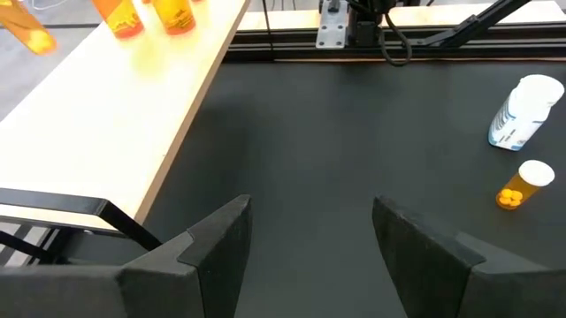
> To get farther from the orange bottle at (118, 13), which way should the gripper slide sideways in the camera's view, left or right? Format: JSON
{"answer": "right"}
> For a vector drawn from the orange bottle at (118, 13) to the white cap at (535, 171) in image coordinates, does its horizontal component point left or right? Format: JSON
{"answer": "right"}
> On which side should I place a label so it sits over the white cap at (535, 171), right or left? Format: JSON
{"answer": "right"}
